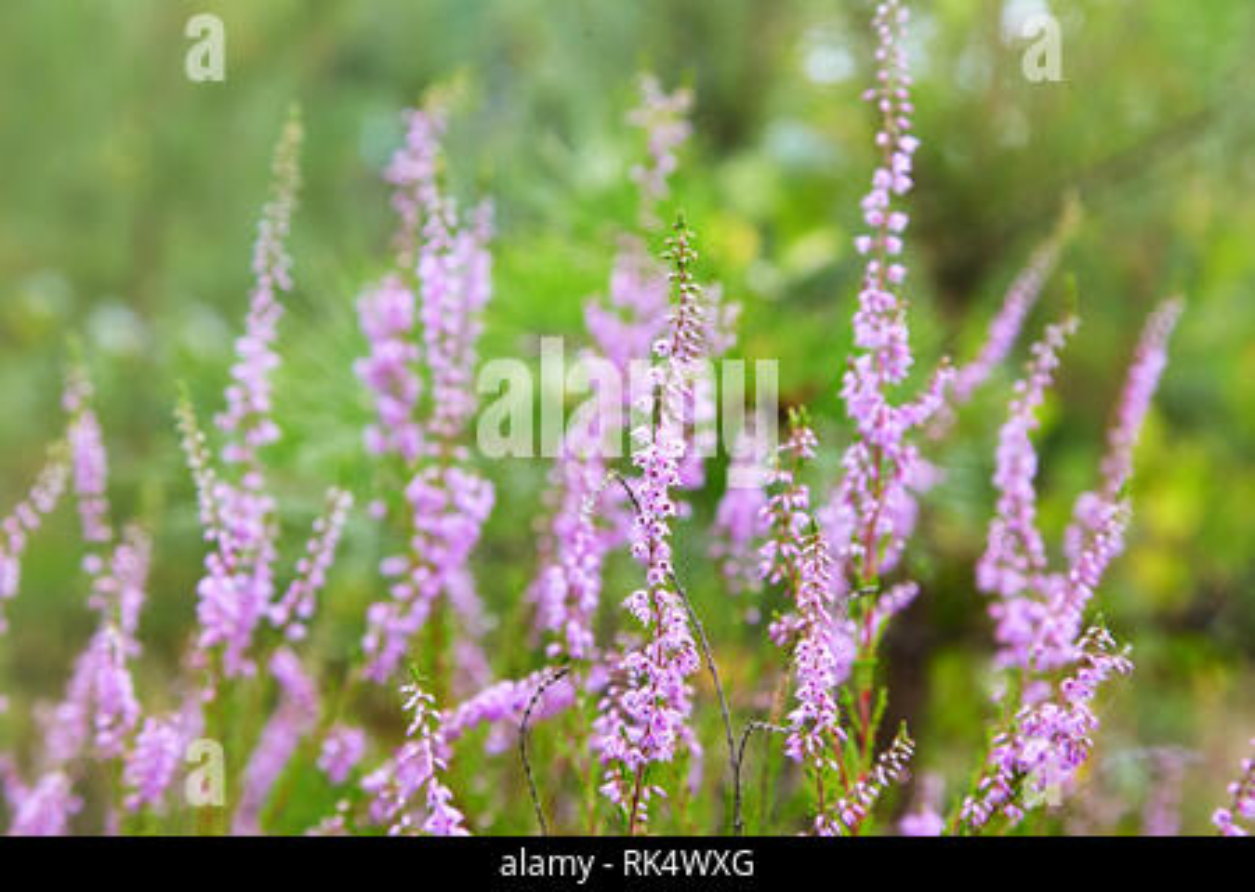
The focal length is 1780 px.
<question>Estimate the distance between the camera and the slender stem located at (706,656). (in meters) Round it.</question>
<answer>0.45</answer>
<question>Measure how far the slender stem located at (706,656) and the heather sprig located at (659,600) are from each other. (in meters) Round it.</question>
<answer>0.02</answer>
